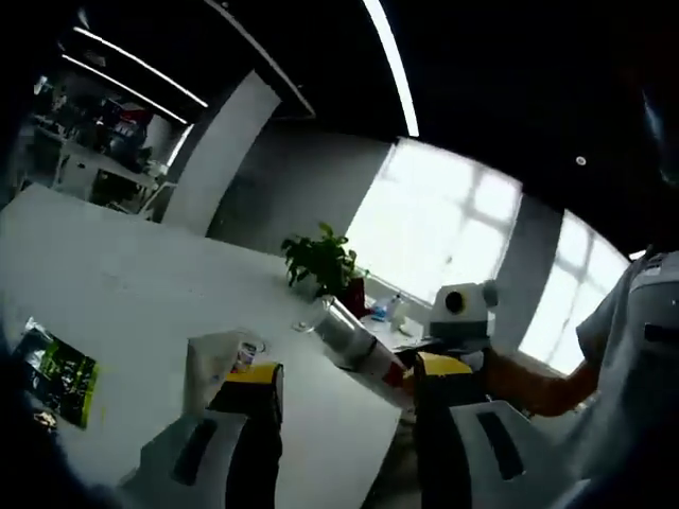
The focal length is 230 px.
the point at (425, 207) observed depth: 8 feet
camera depth of the point at (459, 191): 8 feet
which nearer the point at (273, 367) vs the point at (366, 233): The point at (273, 367)
